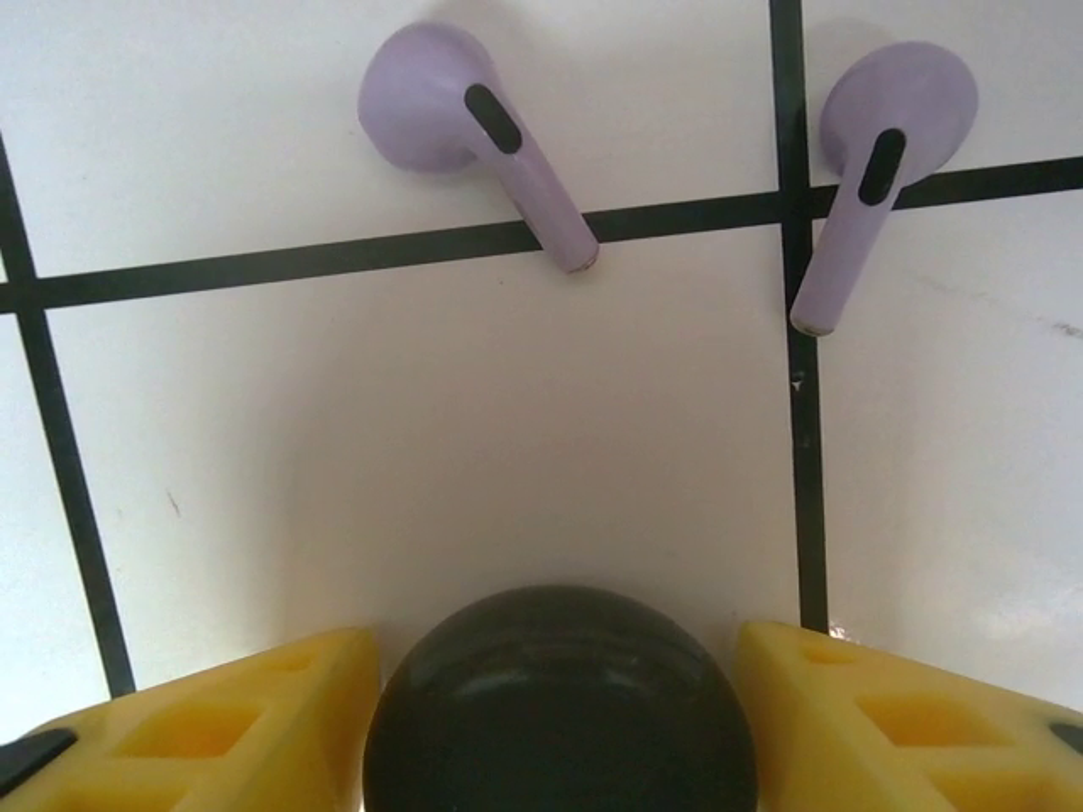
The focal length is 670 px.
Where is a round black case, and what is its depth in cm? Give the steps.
Position in the image: (559, 713)
Edge pixels: (381, 698), (735, 698)
Size in the image = 735 - 381 = 354 px
True size ≈ 4.3 cm
Distance from the camera = focal length * true size / size in the image = 670 * 4.3 / 354 = 8.1 cm
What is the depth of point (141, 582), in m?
0.093
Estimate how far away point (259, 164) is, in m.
0.083
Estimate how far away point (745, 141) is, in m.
0.083
